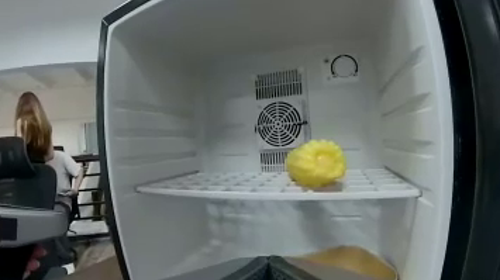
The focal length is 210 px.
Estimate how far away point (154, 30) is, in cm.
26.3
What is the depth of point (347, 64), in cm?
35.0
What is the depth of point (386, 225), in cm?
30.2
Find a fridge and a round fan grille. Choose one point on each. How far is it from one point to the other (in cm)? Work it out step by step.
Fridge: pixel (375, 38), depth: about 29.8 cm
Round fan grille: pixel (280, 123), depth: about 38.9 cm
Offset in the image plane: about 19.5 cm
Depth offset = 38.9 - 29.8 = 9.1 cm
Total distance = sqrt(offset in the image plane^2 + depth offset^2) = sqrt(19.5^2 + 9.1^2) = 21.5 cm
